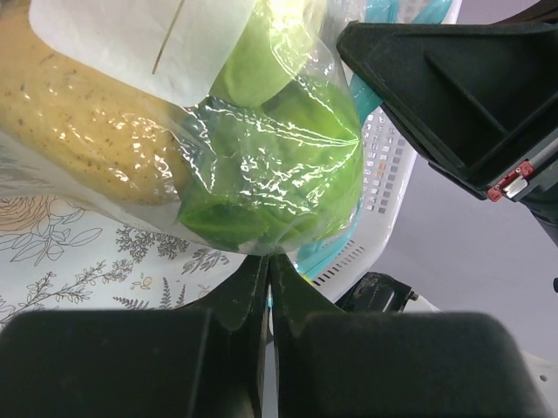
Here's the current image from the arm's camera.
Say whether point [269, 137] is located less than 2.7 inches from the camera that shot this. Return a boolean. false
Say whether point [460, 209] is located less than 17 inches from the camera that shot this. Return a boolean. false
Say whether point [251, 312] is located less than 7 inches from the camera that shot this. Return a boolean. true
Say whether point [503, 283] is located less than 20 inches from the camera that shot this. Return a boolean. false
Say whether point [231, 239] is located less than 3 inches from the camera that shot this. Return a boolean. false
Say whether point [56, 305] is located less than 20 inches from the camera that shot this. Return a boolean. true
